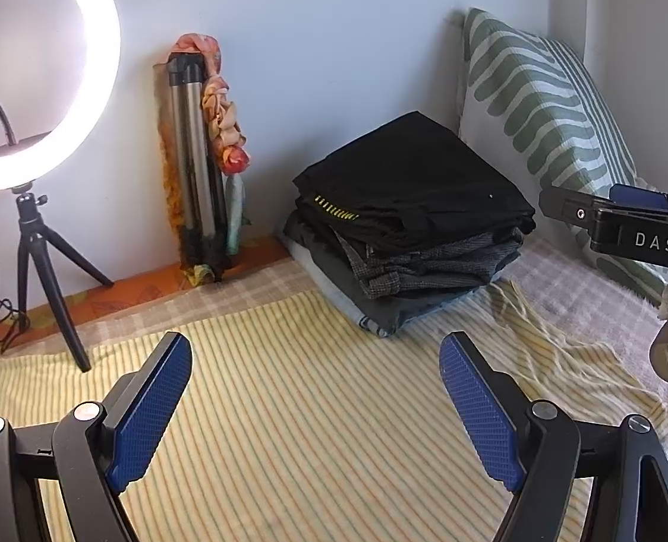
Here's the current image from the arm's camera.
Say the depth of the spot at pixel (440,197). 38.0 centimeters
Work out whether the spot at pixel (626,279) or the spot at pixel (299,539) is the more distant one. the spot at pixel (626,279)
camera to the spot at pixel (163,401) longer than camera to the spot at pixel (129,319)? nope
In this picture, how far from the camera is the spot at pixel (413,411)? 31.7 centimeters
